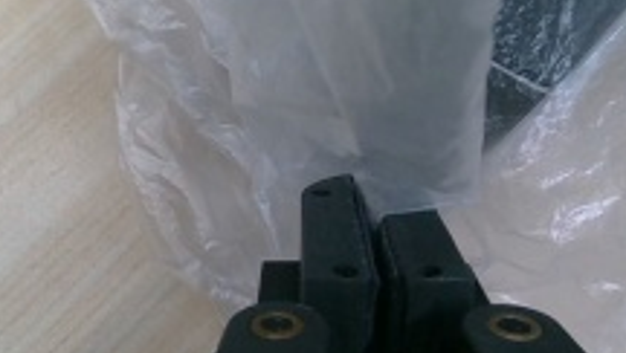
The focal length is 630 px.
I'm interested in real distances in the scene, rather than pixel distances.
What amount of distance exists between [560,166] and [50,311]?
0.360 ft

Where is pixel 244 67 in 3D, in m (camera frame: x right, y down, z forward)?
(-0.013, -0.020, 0.120)

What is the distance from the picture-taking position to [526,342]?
0.070 metres

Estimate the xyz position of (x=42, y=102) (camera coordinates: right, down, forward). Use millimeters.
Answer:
(-57, -15, 133)

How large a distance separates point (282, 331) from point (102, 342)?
0.199 ft

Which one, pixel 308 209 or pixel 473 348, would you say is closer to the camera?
pixel 473 348

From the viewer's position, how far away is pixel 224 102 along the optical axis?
0.124 metres

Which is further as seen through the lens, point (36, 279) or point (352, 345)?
point (36, 279)

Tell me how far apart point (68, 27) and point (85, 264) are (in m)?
0.052

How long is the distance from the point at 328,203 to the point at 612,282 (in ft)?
0.240

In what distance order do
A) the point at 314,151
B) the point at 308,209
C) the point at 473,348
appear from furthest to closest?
the point at 314,151, the point at 308,209, the point at 473,348

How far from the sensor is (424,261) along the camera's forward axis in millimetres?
84

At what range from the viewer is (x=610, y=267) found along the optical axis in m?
0.133

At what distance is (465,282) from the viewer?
80 mm

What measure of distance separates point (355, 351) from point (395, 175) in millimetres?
42

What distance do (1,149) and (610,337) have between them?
0.133 meters

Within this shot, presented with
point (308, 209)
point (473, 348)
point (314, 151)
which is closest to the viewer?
point (473, 348)

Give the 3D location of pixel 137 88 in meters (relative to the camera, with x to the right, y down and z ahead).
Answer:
(-0.035, -0.017, 0.127)

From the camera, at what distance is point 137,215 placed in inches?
5.04

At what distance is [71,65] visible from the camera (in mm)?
137

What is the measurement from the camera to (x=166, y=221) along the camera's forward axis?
12.1 centimetres

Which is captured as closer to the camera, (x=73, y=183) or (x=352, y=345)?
(x=352, y=345)

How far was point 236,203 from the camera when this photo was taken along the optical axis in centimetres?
12.0
